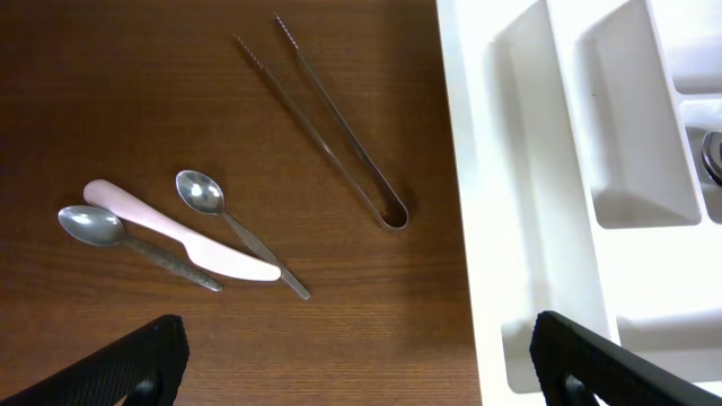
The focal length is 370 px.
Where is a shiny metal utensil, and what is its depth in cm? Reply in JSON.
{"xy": [395, 223], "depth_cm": 29.9}
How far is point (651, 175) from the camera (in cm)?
29.1
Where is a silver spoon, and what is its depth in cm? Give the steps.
Position in the image: (199, 190)
Endpoints: (180, 172), (307, 299)
Size in pixels = √((307 − 180)² + (299 − 172)²) = 180 px
Actual size ≈ 13.9 cm
Distance from the camera = focal length × actual size / size in pixels = 370 × 13.9 / 180 = 28.6 cm
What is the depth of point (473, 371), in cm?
27.6
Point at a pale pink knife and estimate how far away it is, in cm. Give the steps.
Position in the image: (211, 255)
Endpoints: (85, 189), (266, 280)
Size in pixels = √((266 − 85)² + (280 − 189)²) = 203 px
Actual size ≈ 16.7 cm
Distance from the camera = focal length × actual size / size in pixels = 370 × 16.7 / 203 = 30.4 cm
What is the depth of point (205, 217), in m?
0.296
